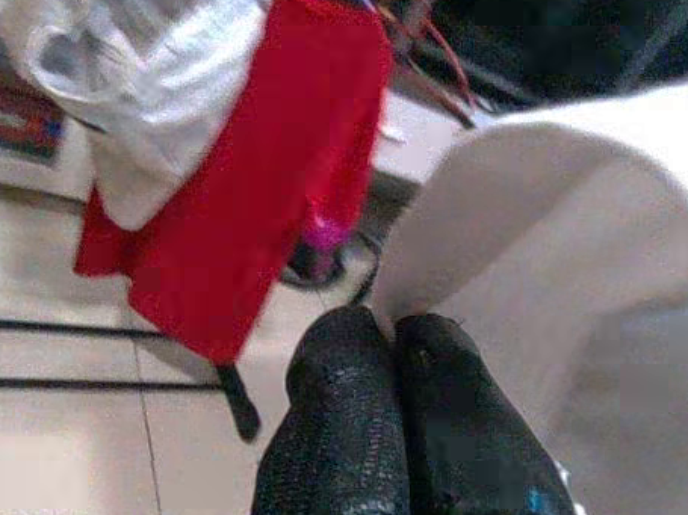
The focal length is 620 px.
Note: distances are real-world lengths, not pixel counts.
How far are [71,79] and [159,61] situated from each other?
10.9 cm

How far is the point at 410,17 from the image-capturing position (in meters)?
0.933

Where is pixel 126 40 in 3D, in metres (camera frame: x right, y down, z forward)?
(-0.269, -0.268, 0.771)

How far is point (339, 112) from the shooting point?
2.688 ft

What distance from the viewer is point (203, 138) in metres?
0.779

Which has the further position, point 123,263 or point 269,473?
point 123,263

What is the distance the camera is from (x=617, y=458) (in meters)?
0.113

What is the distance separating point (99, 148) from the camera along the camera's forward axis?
830 mm

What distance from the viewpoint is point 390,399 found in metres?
0.069

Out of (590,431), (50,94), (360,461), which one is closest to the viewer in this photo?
(360,461)

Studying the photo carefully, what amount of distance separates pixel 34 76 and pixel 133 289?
1.478 ft

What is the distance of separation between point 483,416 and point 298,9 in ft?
2.690

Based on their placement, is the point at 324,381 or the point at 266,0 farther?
the point at 266,0

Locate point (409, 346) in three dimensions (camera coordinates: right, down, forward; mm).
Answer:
(8, 12, 81)

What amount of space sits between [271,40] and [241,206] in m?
0.229

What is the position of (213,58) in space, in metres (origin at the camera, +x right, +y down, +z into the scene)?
(-0.145, -0.221, 0.696)

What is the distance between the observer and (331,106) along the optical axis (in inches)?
32.26

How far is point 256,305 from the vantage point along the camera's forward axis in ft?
3.160

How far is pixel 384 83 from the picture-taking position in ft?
2.666

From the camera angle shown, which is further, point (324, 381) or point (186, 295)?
point (186, 295)

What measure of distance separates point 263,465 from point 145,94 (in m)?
0.670

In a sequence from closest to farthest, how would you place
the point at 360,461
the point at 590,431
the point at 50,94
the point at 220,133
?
the point at 360,461 < the point at 590,431 < the point at 50,94 < the point at 220,133

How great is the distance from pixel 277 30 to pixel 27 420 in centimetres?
68.5
